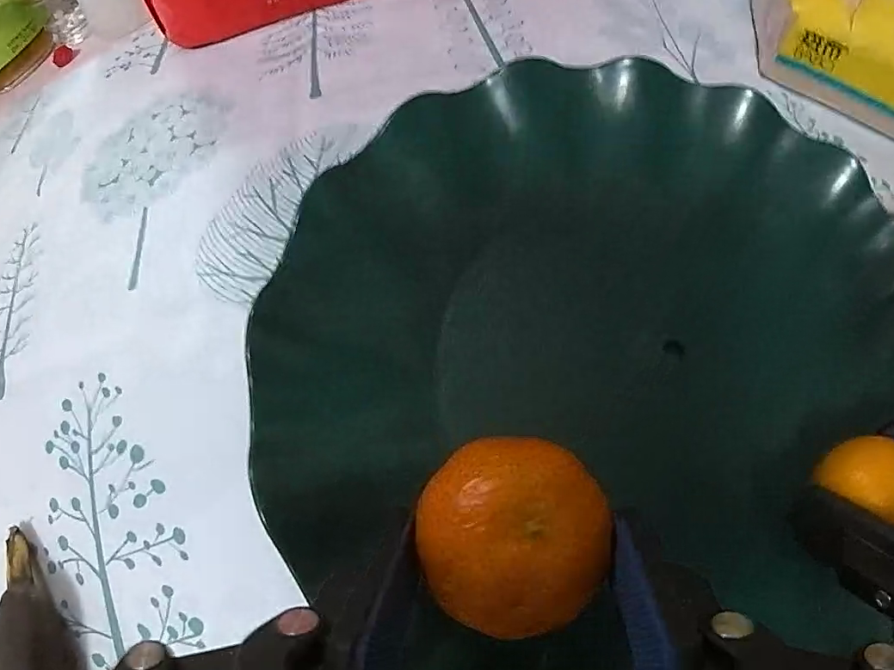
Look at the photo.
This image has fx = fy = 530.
Filling the blank in 'the large orange mandarin @ [512, 519] is to the ___ of the yellow tissue pack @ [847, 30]', which word makes it true, left or right?
left
Viewing this image upside down (turned, not mirrored), which side of the yellow tissue pack is the large orange mandarin @ [512, 519] on, right or left?
right
If you slide a card upward over the picture from the bottom, which of the yellow tissue pack or the large orange mandarin @ [512, 519] disappears sooner?
the large orange mandarin
Pulled directly away from the camera, would the yellow tissue pack lead the way ahead of the large orange mandarin @ [512, 519]?
yes
